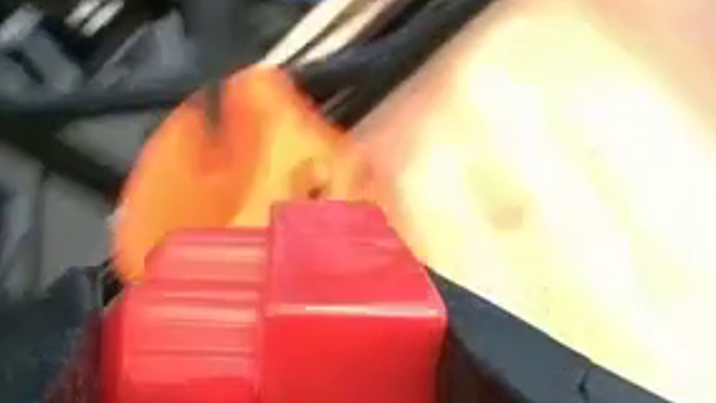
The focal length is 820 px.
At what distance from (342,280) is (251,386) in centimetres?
1.5

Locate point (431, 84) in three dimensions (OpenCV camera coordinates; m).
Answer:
(0.054, -0.092, 0.675)

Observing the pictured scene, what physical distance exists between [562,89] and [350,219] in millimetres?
488

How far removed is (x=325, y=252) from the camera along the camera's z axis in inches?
4.03

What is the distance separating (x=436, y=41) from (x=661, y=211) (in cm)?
25.5

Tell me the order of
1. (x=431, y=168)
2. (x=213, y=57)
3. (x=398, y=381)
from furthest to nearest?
1. (x=431, y=168)
2. (x=213, y=57)
3. (x=398, y=381)

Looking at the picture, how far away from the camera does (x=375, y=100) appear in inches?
27.56

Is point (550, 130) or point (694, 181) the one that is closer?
point (694, 181)

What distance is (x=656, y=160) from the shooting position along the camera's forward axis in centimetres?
51.1

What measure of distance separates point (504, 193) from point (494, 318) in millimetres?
487

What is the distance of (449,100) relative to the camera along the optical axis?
2.141ft

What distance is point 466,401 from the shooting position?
86 mm

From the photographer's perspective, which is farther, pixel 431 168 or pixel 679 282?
pixel 431 168

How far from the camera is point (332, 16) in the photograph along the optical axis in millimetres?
807

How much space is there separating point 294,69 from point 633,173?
0.27 meters

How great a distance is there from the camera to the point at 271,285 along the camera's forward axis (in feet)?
0.29

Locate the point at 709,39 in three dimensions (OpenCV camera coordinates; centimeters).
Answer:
(19.8, -9.5, 52.6)

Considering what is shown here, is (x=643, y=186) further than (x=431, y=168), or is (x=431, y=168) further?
(x=431, y=168)

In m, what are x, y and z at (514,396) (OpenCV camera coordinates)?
(0.013, 0.017, 0.076)

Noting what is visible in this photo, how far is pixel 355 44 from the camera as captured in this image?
0.74 meters

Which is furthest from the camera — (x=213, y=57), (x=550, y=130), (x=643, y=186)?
(x=550, y=130)

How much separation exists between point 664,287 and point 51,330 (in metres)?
0.44

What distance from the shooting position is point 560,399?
7.5 cm
